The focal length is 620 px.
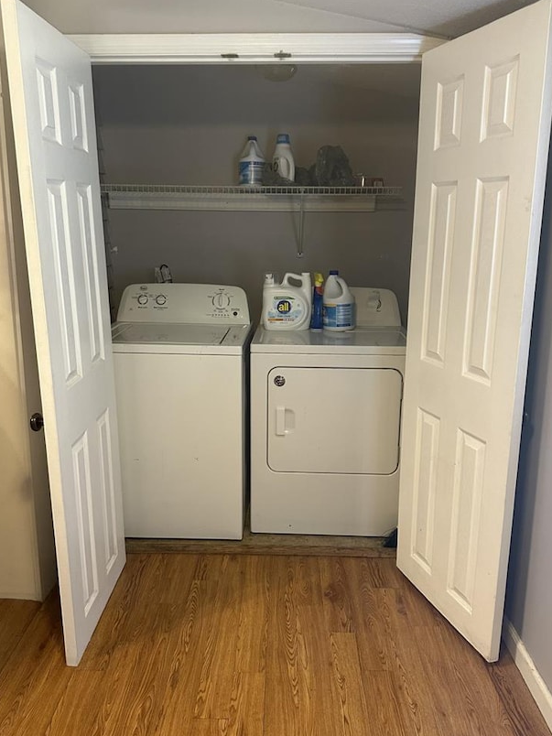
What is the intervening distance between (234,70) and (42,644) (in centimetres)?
259

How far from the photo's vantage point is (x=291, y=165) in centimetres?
314

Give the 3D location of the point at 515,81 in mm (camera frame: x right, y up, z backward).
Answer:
(624, 747, -1623)

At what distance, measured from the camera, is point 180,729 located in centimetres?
168

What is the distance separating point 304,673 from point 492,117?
67.4 inches

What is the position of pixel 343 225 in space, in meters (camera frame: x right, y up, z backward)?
(0.37, 0.78, -3.40)

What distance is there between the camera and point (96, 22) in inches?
79.7

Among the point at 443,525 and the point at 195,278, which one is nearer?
the point at 443,525

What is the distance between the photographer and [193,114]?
3286mm

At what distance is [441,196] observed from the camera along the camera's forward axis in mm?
1965

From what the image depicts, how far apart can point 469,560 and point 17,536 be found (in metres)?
1.51

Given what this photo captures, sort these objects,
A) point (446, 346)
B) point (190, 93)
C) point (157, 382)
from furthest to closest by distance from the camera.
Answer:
point (190, 93)
point (157, 382)
point (446, 346)

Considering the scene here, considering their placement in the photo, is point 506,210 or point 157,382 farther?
point 157,382

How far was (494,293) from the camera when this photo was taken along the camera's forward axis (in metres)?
1.76

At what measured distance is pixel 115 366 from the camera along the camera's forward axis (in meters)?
2.44

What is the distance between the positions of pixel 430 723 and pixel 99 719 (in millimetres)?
919

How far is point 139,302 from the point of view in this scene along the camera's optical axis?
289 centimetres

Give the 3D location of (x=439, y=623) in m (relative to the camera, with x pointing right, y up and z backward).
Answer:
(0.56, -0.87, -2.11)

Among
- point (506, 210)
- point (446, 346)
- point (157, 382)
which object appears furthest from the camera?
point (157, 382)

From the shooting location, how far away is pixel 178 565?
2449mm

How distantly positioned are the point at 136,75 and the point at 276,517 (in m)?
2.23

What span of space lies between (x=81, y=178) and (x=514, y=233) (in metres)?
1.29
